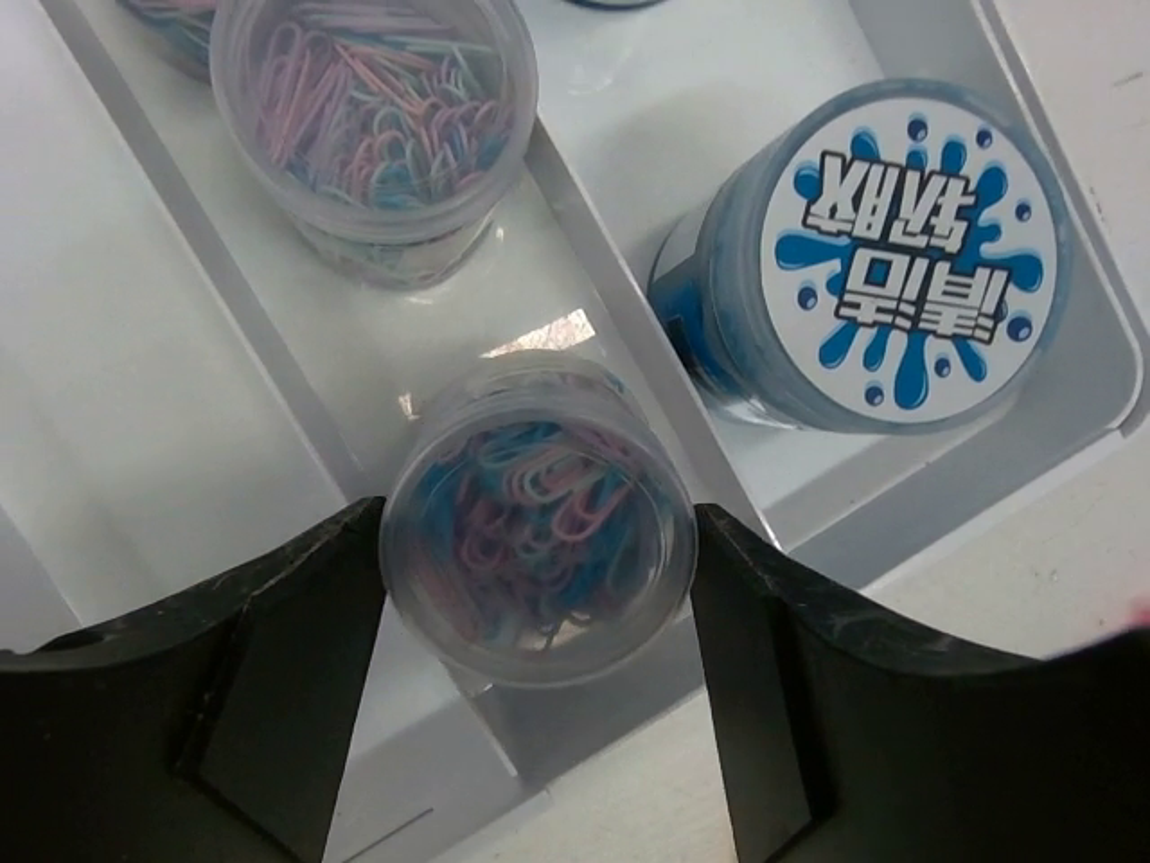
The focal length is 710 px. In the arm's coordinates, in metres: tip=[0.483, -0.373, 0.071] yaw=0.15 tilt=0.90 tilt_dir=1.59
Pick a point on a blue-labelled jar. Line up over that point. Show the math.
Blue-labelled jar: at (897, 243)
Where the gripper would land: (536, 517)
Error right in the image ≈ 0.061 m
Error up in the image ≈ 0.051 m
Image right, in the arm's axes = (cos(yaw), sin(yaw)) = (cos(0.15), sin(0.15)) = (0.989, 0.149)
Image up, in the arm's axes = (-sin(yaw), cos(yaw)) = (-0.149, 0.989)
Move = error right × image right + error up × image up = 0.061 × (0.989, 0.149) + 0.051 × (-0.149, 0.989) = (0.053, 0.060) m
Goal = tip + move = (0.483, -0.373) + (0.053, 0.060) = (0.536, -0.313) m
Distance to move = √(0.053² + 0.060²) = 0.080 m
Lined up to begin with (within 0.02 m)? 0.080 ≥ 0.02, so no
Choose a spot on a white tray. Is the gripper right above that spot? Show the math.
White tray: at (128, 360)
Where the gripper would land: (536, 517)
Error right in the image ≈ -0.098 m
Error up in the image ≈ 0.036 m
Image right, in the arm's axes = (cos(yaw), sin(yaw)) = (cos(0.15), sin(0.15)) = (0.989, 0.149)
Image up, in the arm's axes = (-sin(yaw), cos(yaw)) = (-0.149, 0.989)
Move = error right × image right + error up × image up = -0.098 × (0.989, 0.149) + 0.036 × (-0.149, 0.989) = (-0.102, 0.021) m
Goal = tip + move = (0.483, -0.373) + (-0.102, 0.021) = (0.381, -0.352) m
Distance to move = √((-0.102)² + 0.021²) = 0.104 m
Lined up (within 0.02 m)? 0.104 ≥ 0.02, so no
